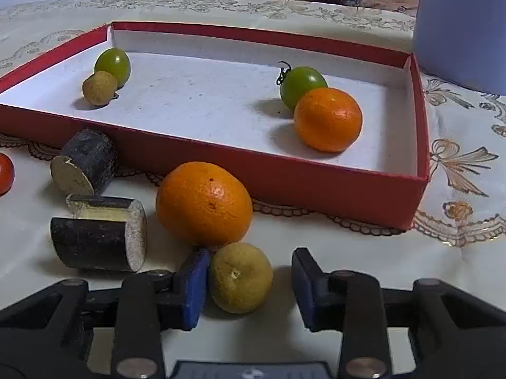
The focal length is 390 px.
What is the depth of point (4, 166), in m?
0.20
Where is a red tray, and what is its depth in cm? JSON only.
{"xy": [199, 95], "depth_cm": 31.0}
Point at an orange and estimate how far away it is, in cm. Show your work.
Position in the image: (202, 203)
Opposite edges: (161, 183), (249, 227)
Apparent span = √((249 - 161)² + (227 - 183)²) = 98 px
True span ≈ 4.1 cm
Distance from the camera = focal length · true span / apparent span = 390 · 4.1 / 98 = 16.3 cm
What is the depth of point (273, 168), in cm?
18.8
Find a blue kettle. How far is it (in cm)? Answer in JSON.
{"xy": [482, 31], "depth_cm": 32.4}
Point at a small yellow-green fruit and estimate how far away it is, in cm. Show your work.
Position in the image: (240, 267)
Opposite edges: (234, 313), (246, 243)
Apparent span = √((246 - 234)² + (313 - 243)²) = 71 px
True span ≈ 2.8 cm
Distance from the camera = focal length · true span / apparent span = 390 · 2.8 / 71 = 15.4 cm
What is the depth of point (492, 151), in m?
0.25
